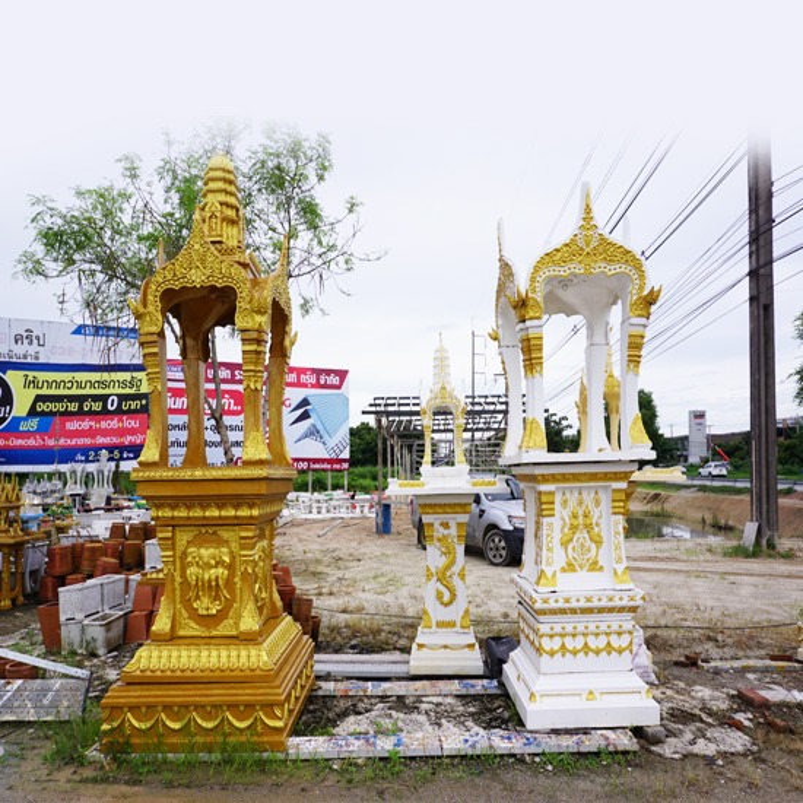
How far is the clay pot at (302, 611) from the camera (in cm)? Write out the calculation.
Edges: (305, 596), (303, 631)
True size ~ 33.9 cm
Apparent size = sqrt((305 - 303)**2 + (631 - 596)**2) = 35 px
Focal length ~ 590 px
Depth = focal length * true size / apparent size = 590 * 33.9 / 35 = 571.5 cm
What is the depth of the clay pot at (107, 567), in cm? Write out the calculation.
Edges: (95, 569), (120, 569)
True size ~ 31.3 cm
Apparent size = 120 - 95 = 25 px
Depth = focal length * true size / apparent size = 590 * 31.3 / 25 = 738.7 cm
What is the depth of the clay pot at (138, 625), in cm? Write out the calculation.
Edges: (138, 611), (138, 643)
True size ~ 32.8 cm
Apparent size = 643 - 611 = 32 px
Depth = focal length * true size / apparent size = 590 * 32.8 / 32 = 604.8 cm
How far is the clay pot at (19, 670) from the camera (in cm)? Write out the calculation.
Edges: (4, 670), (38, 670)
True size ~ 27.1 cm
Apparent size = 38 - 4 = 34 px
Depth = focal length * true size / apparent size = 590 * 27.1 / 34 = 470.3 cm
